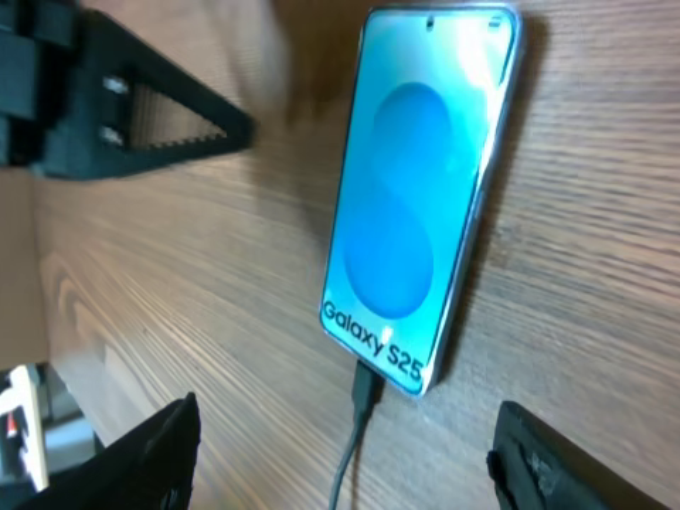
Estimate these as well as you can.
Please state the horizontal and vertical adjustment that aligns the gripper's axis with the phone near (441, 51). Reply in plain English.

It's 0.032m right and 0.069m up in the gripper's frame.

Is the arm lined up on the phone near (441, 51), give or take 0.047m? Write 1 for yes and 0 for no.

0

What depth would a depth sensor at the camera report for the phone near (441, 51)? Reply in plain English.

The phone near (441, 51) sits about 0.158m away.

